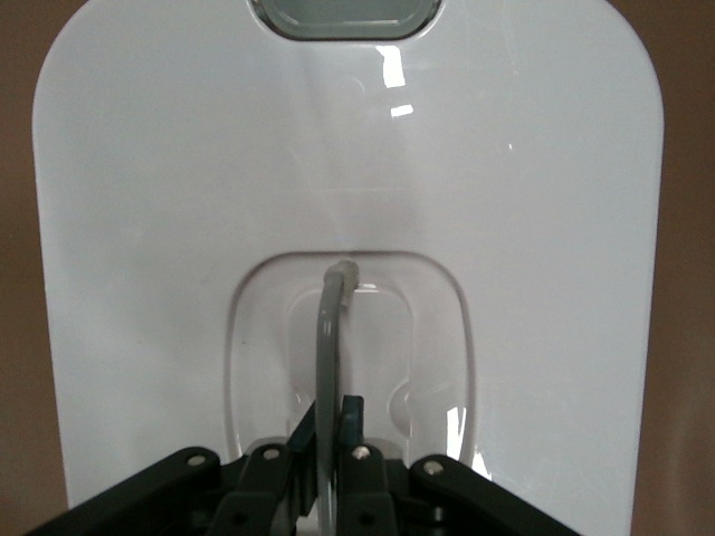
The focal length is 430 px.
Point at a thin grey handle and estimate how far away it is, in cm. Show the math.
Position in the image: (332, 336)
Edge pixels: (318, 508), (341, 260)
Size in the image = sqrt((341 - 318)**2 + (508 - 260)**2) = 249 px
Physical size ~ 8.0 cm
Distance from the camera = focal length * physical size / size in the image = 430 * 8.0 / 249 = 13.8 cm
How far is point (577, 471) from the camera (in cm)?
17.7
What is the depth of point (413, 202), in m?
0.15
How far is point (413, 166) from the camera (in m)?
0.15
